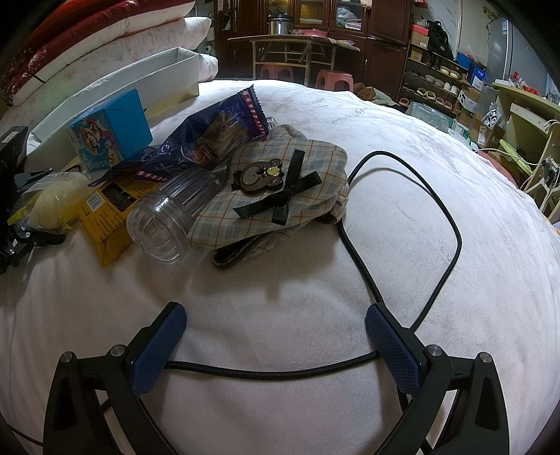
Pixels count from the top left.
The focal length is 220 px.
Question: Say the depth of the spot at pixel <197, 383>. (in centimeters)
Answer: about 9.0 cm

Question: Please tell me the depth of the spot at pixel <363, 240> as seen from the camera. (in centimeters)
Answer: about 14.5 cm

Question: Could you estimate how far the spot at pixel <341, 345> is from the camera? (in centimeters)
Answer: about 10.2 cm

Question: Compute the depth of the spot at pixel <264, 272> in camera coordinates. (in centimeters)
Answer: about 13.1 cm

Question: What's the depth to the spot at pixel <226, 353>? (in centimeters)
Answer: about 10.2 cm

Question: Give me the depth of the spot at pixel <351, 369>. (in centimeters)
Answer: about 9.2 cm

